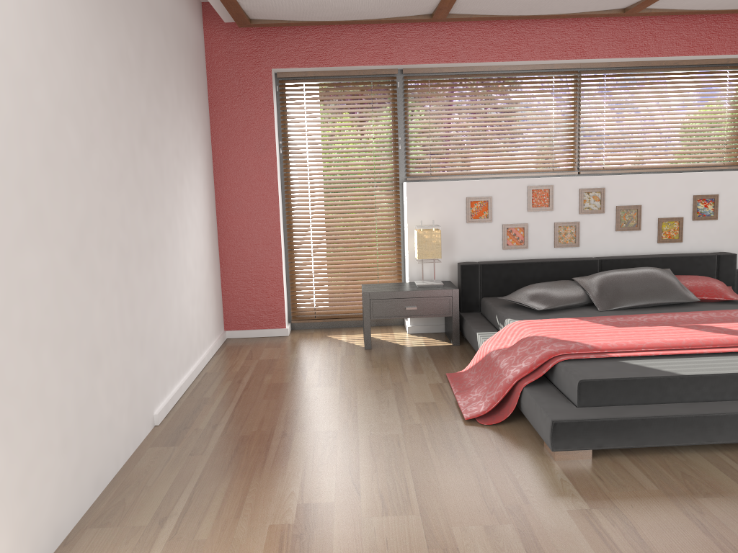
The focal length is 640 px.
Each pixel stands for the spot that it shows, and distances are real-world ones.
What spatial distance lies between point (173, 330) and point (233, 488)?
1.38 meters

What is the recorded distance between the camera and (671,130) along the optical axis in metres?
5.25

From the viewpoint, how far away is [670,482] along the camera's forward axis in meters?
2.52

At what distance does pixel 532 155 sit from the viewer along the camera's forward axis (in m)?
5.30

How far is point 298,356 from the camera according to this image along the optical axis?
4550 millimetres

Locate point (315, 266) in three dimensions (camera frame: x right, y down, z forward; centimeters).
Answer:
(-45, -8, 532)

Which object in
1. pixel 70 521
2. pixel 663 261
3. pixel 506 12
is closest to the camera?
pixel 70 521

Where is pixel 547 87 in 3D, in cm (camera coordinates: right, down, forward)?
(144, -153, 516)

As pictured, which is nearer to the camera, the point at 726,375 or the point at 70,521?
the point at 70,521

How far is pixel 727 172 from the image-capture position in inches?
198

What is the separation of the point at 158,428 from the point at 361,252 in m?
2.48

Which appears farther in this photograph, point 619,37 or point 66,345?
point 619,37

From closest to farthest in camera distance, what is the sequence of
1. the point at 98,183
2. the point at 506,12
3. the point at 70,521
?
the point at 70,521 < the point at 98,183 < the point at 506,12

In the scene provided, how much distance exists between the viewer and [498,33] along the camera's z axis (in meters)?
4.92

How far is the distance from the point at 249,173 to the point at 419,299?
1665 millimetres

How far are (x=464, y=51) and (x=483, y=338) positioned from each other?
2287 millimetres

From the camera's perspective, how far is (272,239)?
5.09m

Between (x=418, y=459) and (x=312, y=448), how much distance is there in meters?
0.51

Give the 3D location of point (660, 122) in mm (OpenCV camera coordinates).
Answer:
(2387, -1260, 5232)

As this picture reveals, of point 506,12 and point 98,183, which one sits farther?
point 506,12

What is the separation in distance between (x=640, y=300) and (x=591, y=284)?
337 mm

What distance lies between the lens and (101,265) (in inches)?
106

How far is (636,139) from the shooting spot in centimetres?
530
